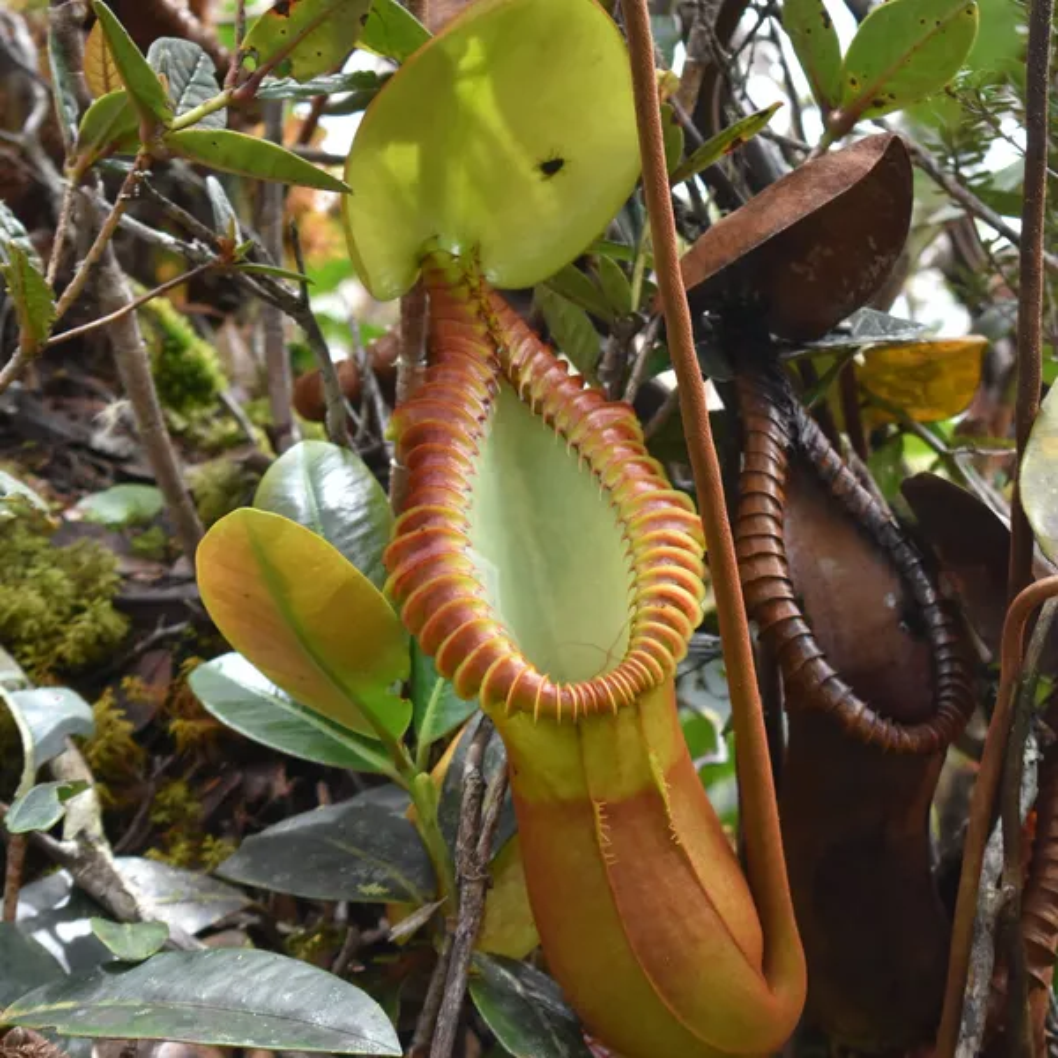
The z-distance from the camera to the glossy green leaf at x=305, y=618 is 406 mm.
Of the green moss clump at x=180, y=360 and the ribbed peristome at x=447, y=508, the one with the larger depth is the green moss clump.
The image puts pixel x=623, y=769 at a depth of 391 mm.
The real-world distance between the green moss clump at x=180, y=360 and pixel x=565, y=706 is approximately 469 mm.
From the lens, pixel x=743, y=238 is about 416 mm away.
